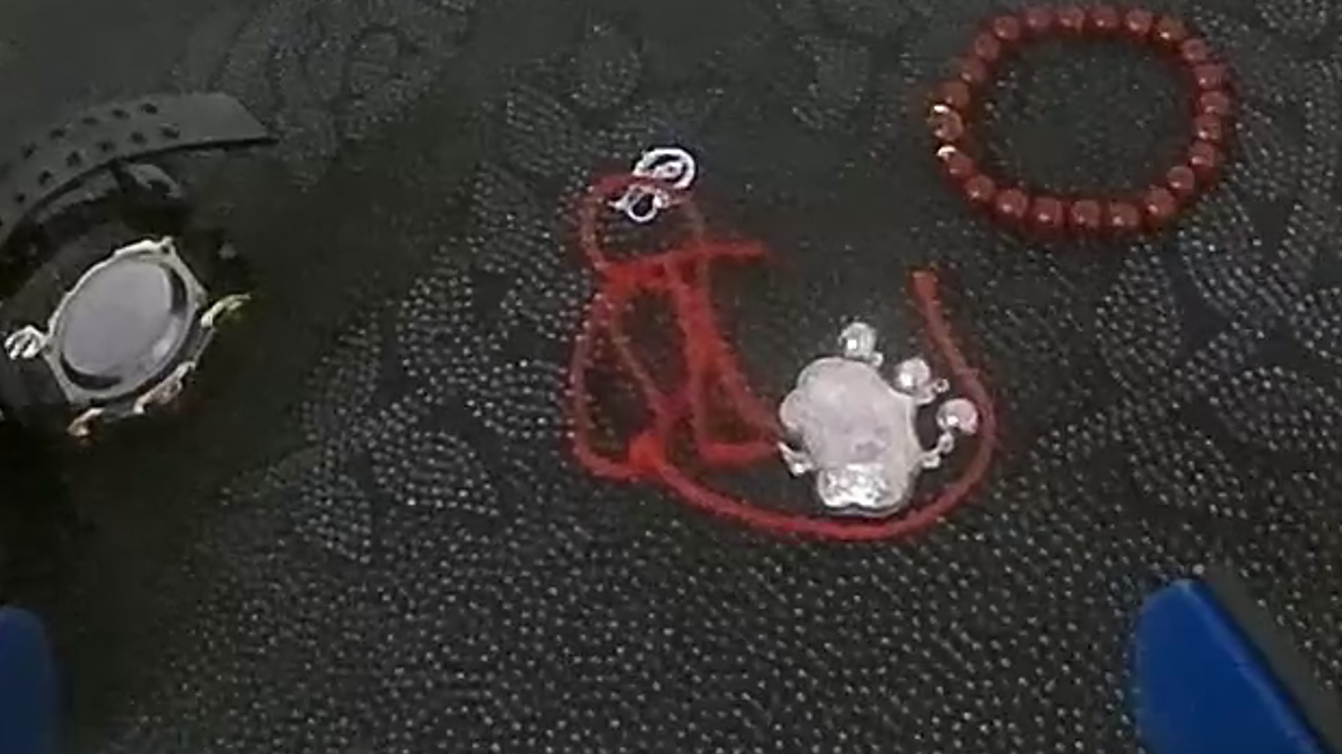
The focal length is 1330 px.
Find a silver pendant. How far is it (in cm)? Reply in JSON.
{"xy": [866, 434], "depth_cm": 23.9}
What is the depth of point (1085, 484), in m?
0.224
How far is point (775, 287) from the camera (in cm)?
26.8
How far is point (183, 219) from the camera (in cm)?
28.7
